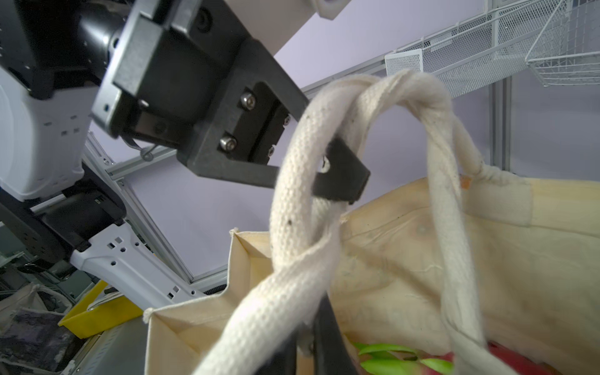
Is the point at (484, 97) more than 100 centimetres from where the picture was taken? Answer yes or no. No
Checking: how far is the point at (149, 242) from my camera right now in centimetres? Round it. 61 centimetres
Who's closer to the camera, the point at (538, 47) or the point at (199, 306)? The point at (199, 306)
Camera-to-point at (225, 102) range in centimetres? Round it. 10 centimetres
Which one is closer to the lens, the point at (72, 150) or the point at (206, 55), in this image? The point at (206, 55)
